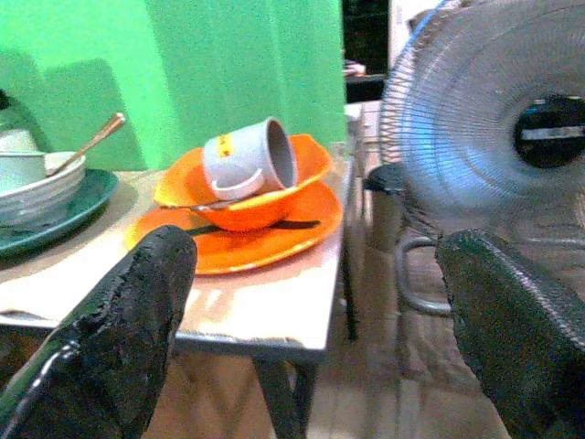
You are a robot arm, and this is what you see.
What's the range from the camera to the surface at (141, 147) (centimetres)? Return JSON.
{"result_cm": 60.6}

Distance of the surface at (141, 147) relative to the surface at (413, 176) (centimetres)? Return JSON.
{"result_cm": 44.3}

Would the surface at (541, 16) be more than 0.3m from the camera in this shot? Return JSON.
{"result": true}

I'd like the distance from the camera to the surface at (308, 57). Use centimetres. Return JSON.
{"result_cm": 47.7}

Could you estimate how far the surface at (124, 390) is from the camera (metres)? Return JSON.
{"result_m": 0.064}

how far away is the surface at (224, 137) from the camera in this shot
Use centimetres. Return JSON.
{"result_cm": 38.3}

